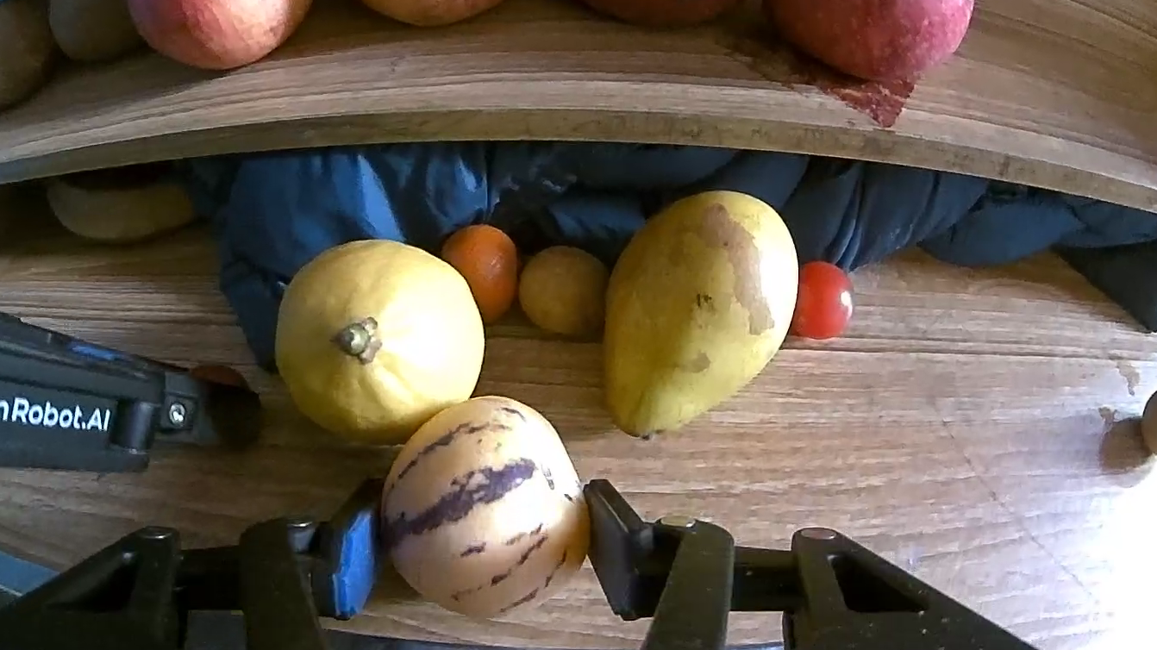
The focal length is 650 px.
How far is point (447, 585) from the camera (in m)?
0.12
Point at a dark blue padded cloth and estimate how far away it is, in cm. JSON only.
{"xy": [566, 195], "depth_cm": 20.0}
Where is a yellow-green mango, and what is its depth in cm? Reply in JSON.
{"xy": [696, 307], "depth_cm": 15.2}
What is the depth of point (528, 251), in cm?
20.9
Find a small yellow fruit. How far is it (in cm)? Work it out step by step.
Location: (564, 290)
Edges: (557, 335), (567, 246)
Size in the image = √((567 - 557)² + (335 - 246)²) = 90 px
Real size ≈ 2.7 cm
Depth = focal length × real size / size in the image = 650 × 2.7 / 90 = 19.5 cm
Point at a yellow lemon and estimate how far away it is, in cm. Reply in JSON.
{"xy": [378, 339], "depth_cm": 14.2}
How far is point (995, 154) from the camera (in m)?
0.15
